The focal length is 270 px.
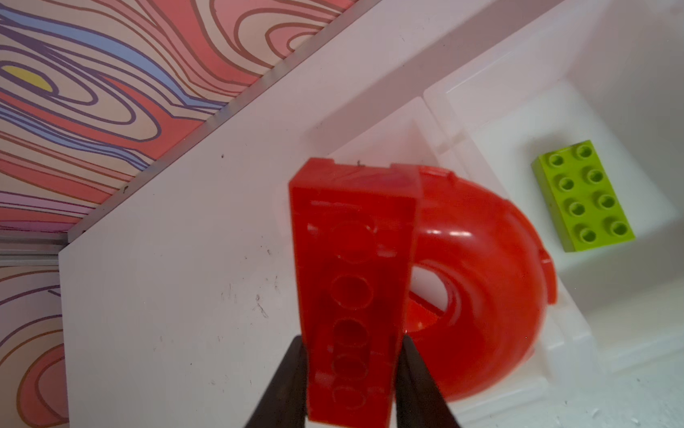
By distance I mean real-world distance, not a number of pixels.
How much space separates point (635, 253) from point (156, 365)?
44.5cm

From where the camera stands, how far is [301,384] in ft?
0.27

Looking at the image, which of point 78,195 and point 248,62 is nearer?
point 248,62

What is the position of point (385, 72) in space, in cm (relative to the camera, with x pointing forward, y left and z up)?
(26.1, -4.3, 13.2)

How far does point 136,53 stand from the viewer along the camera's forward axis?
270 millimetres

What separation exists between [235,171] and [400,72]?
0.20 metres

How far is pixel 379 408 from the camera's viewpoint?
0.09m

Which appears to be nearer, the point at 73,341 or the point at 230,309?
the point at 230,309

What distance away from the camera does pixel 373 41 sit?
0.886ft

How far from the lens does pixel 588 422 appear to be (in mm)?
176

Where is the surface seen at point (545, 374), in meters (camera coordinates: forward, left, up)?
(0.150, -0.112, -0.082)

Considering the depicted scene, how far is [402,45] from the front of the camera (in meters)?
0.26

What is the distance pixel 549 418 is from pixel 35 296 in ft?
2.08

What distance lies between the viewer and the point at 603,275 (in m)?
0.18

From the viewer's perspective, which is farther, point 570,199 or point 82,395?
point 82,395

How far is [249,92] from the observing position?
0.34 m

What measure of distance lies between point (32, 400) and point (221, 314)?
0.32 m

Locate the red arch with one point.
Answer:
(483,254)
